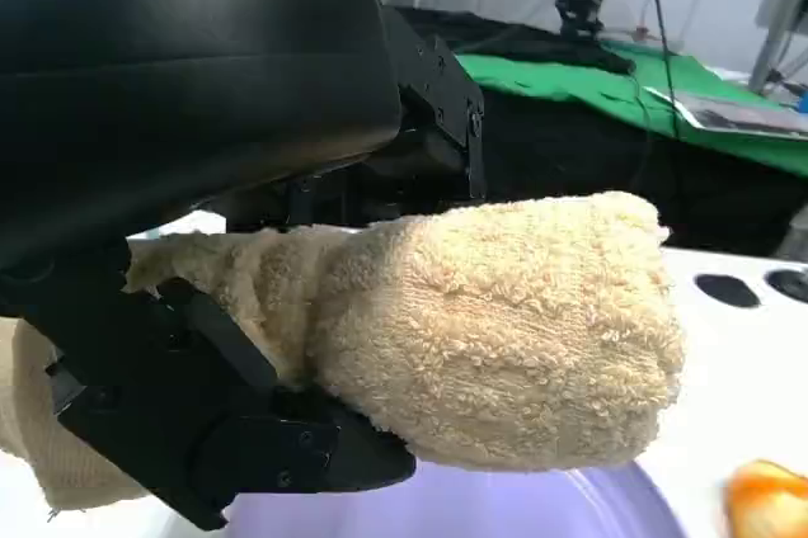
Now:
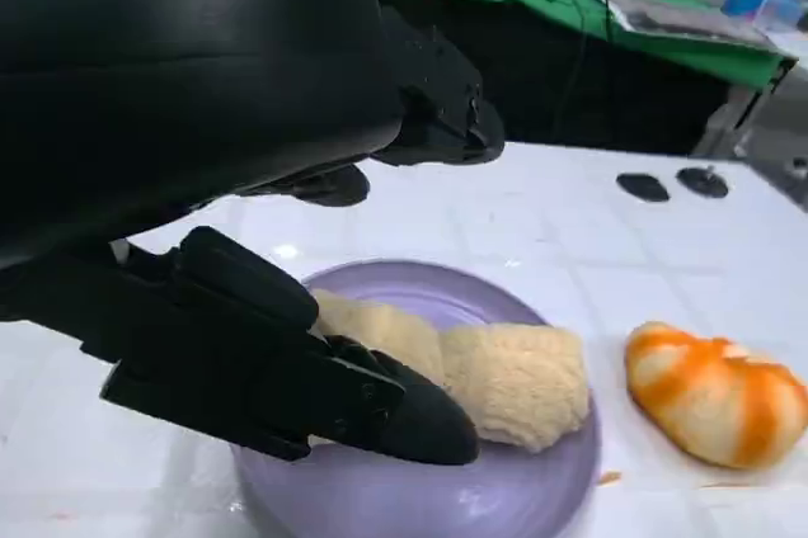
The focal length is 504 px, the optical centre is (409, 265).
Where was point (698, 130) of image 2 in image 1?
[779, 230]
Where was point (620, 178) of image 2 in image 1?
[699, 279]
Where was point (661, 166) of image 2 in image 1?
[746, 268]
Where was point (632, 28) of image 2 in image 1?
[700, 125]
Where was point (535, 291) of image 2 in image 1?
hidden
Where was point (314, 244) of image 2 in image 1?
hidden
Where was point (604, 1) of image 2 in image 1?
[669, 101]
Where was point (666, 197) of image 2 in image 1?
[755, 302]
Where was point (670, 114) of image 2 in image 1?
[748, 213]
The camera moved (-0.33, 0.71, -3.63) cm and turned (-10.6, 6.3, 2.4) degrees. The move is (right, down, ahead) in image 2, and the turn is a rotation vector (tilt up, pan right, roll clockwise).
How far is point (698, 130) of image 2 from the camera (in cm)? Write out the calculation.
In image 1: (779, 230)
Lens distortion: small
Corrected for the turn = (779, 230) rotated by (10.6, -6.3, -2.4) degrees = (706, 126)
Disparity in x = 706 - 698 = 8 px, too small to triangulate
Depth by eye: about 79.8 cm
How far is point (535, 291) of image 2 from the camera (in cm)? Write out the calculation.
In image 1: hidden, so can't triangulate
Depth by eye: about 38.4 cm
